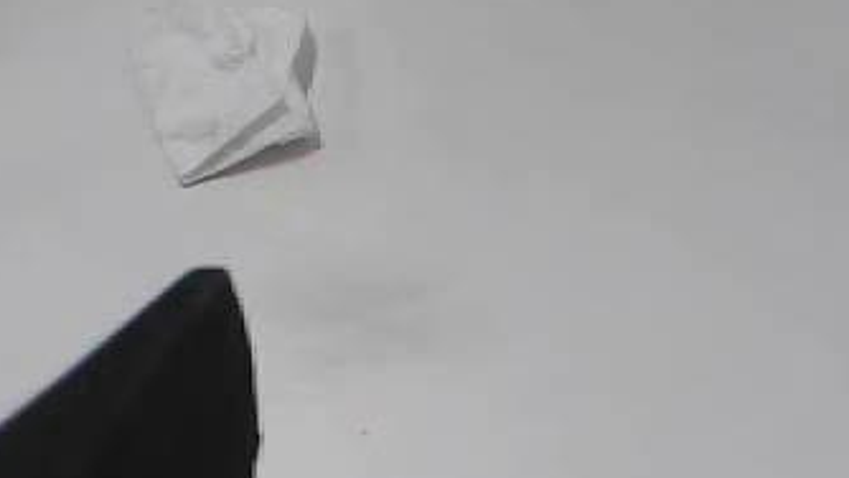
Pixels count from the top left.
From the viewpoint of someone looking out from the camera, is the paper near [219, 72] on their right or left? Answer in JSON.
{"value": "left"}
To centre the paper near [219, 72] in a zoomed-in view, which direction should the image itself be dragged, right or left? Answer in JSON.
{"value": "right"}
